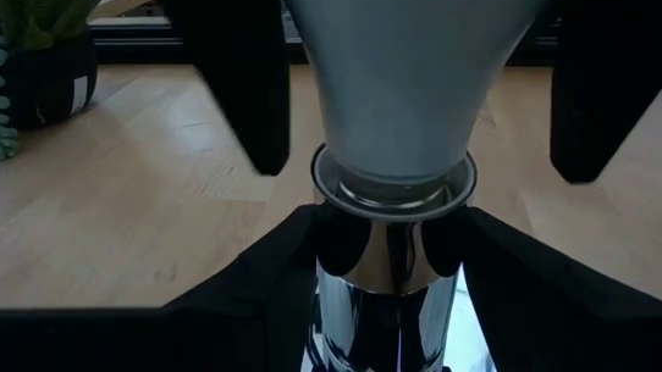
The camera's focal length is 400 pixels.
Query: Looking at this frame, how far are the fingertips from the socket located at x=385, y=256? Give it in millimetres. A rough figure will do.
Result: 25
